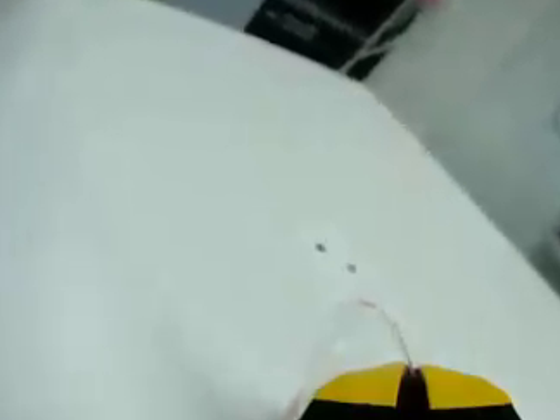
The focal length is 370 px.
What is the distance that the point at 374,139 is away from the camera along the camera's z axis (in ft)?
2.17

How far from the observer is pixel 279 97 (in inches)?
21.35

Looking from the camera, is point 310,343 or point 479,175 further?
point 479,175

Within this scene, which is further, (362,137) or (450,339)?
(362,137)

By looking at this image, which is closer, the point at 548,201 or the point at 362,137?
the point at 362,137

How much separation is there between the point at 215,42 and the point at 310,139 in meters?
0.24

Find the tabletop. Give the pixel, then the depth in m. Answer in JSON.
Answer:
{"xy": [87, 216], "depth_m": 0.217}

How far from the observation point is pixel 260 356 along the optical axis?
21.6cm

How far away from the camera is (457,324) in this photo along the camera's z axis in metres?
0.36

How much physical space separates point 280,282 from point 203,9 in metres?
2.33

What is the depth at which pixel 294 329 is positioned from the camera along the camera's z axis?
248 mm

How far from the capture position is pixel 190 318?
21.2 centimetres

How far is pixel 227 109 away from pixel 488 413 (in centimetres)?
40.7

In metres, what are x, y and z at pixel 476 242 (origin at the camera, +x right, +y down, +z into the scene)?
(0.342, 0.062, 0.579)

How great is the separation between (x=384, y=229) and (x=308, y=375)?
0.25 m

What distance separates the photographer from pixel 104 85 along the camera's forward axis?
31.3cm

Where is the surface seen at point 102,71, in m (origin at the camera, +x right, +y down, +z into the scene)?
(-0.192, -0.131, 0.327)

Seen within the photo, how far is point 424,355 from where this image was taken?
29.1 centimetres
